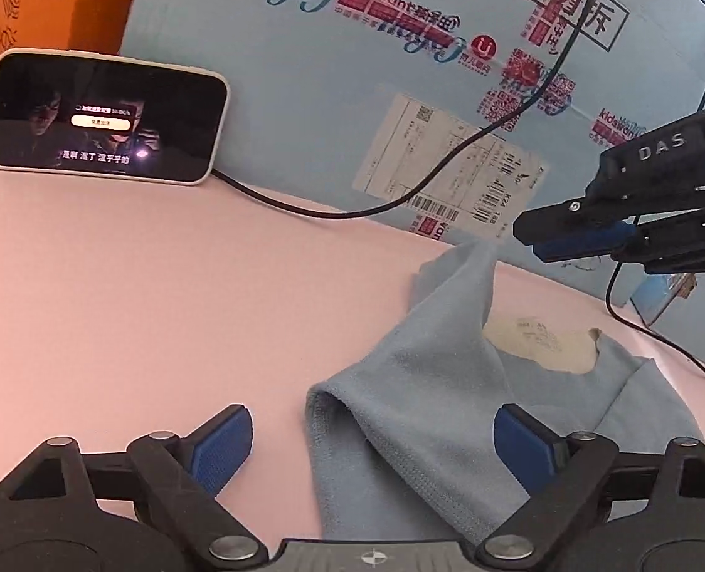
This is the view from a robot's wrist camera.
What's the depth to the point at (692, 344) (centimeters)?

41

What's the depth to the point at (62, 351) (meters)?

0.15

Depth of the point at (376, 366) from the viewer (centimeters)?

19

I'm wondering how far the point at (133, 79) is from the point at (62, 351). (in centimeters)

16

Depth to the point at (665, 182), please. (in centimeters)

15

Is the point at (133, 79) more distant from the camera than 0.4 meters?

no

